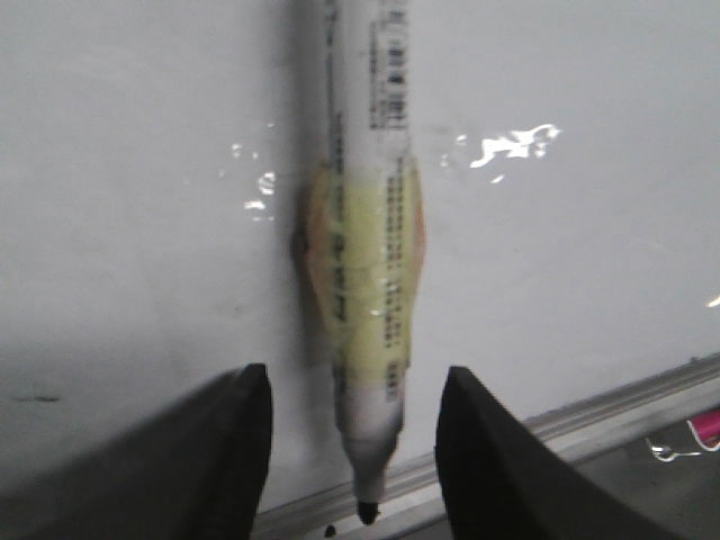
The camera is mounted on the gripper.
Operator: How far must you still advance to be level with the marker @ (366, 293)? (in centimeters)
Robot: 1.5 centimeters
